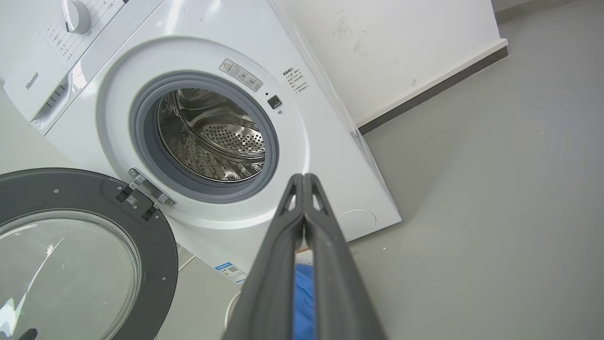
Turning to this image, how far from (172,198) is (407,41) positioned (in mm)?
1014

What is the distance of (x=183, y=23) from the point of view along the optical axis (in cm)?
38.8

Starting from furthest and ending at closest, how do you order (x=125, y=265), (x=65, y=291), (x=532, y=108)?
(x=532, y=108) → (x=125, y=265) → (x=65, y=291)

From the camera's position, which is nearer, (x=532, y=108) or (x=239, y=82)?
(x=239, y=82)

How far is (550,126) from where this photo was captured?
60.3cm

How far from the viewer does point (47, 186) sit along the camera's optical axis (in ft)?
1.459

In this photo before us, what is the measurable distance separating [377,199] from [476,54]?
2.708 feet

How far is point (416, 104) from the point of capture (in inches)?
41.32

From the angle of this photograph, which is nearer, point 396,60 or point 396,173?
point 396,173

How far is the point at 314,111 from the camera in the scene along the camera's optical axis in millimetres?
465

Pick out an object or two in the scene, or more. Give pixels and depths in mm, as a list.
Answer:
- control dial (75,14): 390 mm

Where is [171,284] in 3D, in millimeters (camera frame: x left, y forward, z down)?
(322, 573, 296)

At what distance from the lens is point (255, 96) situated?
472 mm

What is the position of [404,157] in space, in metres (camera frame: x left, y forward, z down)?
(-0.390, 0.866, -0.036)

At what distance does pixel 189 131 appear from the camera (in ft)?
3.064

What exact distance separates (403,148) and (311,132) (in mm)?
563

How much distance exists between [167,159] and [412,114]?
0.970m

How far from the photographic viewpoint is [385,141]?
1.000m
